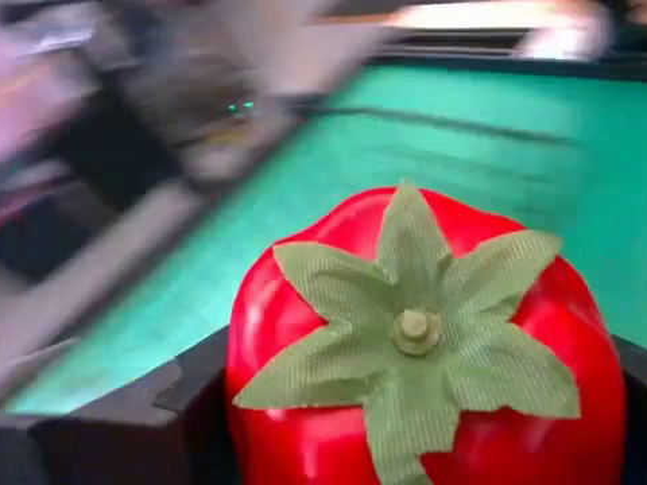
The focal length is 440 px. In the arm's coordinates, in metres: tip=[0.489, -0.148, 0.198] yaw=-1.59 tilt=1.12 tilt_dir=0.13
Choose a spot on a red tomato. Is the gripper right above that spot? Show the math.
Red tomato: pixel (299, 445)
Going straight down, the gripper lands at: (405, 322)
Offset right in the picture ≈ -0.010 m
Offset up in the picture ≈ -0.039 m
Picture right, in the arm's axes = (cos(yaw), sin(yaw)) = (cos(-1.59), sin(-1.59)) = (-0.019, -1.000)
Picture up, in the arm's axes = (-sin(yaw), cos(yaw)) = (1.000, -0.019)
Move = offset right × picture right + offset up × picture up = -0.010 × (-0.019, -1.000) + (-0.039) × (1.000, -0.019) = (-0.039, 0.011) m
Target = tip + move = (0.489, -0.148) + (-0.039, 0.011) = (0.450, -0.137) m
Length of the move = √((-0.039)² + 0.011²) = 0.041 m
Lined up (within 0.02 m)? 0.041 ≥ 0.02, so no
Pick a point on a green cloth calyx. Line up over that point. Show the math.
Green cloth calyx: pixel (419, 354)
Going straight down, the gripper lands at: (405, 322)
Offset right in the picture ≈ 0.009 m
Offset up in the picture ≈ -0.028 m
Picture right, in the arm's axes = (cos(yaw), sin(yaw)) = (cos(-1.59), sin(-1.59)) = (-0.019, -1.000)
Picture up, in the arm's axes = (-sin(yaw), cos(yaw)) = (1.000, -0.019)
Move = offset right × picture right + offset up × picture up = 0.009 × (-0.019, -1.000) + (-0.028) × (1.000, -0.019) = (-0.028, -0.008) m
Target = tip + move = (0.489, -0.148) + (-0.028, -0.008) = (0.461, -0.156) m
Length of the move = √((-0.028)² + (-0.008)²) = 0.029 m
Lined up already (within 0.02 m)? 0.029 ≥ 0.02, so no
